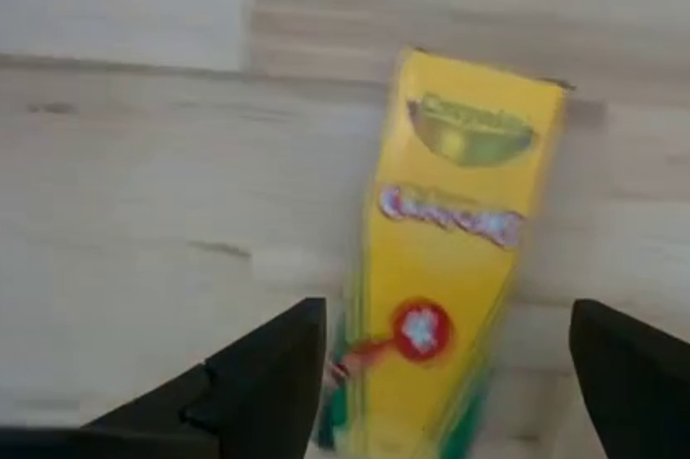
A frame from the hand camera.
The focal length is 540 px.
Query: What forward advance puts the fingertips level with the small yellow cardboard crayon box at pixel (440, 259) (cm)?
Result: 1.5 centimeters
